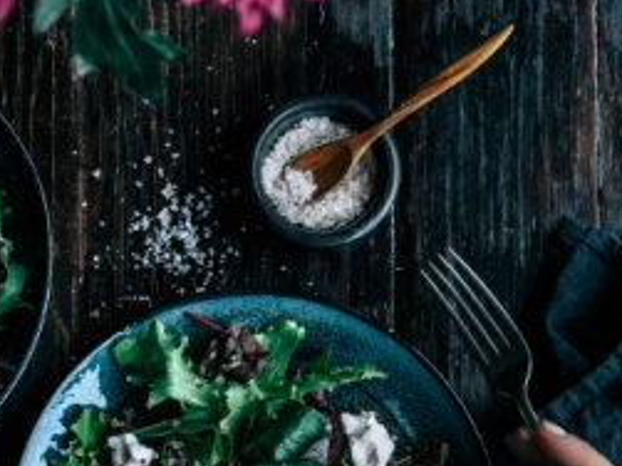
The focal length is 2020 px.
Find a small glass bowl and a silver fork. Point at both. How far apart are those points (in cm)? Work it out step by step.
Small glass bowl: at (355, 125), depth ≈ 99.2 cm
Silver fork: at (516, 387), depth ≈ 97.0 cm
Difference in the image plane ≈ 14.9 cm
Depth difference = 99.2 - 97.0 = 2.2 cm
Distance = sqrt(difference in the image plane^2 + depth difference^2) = sqrt(14.9^2 + 2.2^2) = 15.1 cm
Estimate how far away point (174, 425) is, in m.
0.973
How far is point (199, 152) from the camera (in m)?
1.010
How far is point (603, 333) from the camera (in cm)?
100.5
